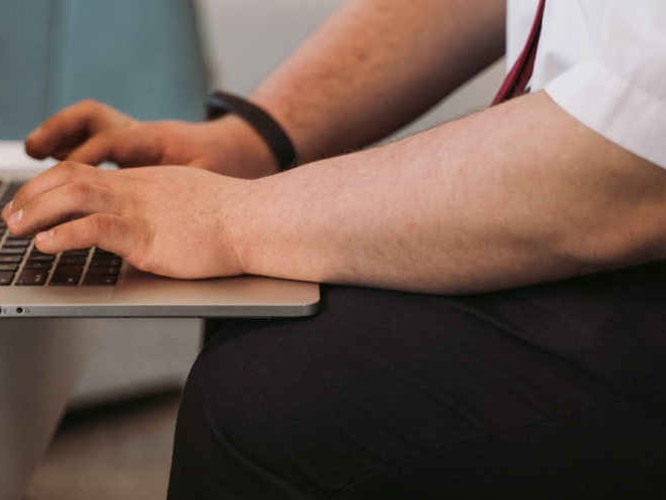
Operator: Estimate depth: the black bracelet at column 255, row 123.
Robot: 75.2 cm
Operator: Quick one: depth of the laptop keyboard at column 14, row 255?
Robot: 59.6 cm
